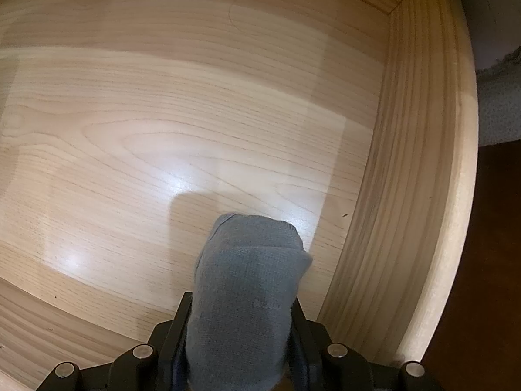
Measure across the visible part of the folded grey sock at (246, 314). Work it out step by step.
Actual size ≈ 3.5 cm
Opposite edges: (192, 301), (290, 326)
Apparent size = √((290 − 192)² + (326 − 301)²) = 101 px
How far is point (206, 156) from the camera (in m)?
0.134
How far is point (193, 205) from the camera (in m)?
0.136
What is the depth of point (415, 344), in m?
0.080
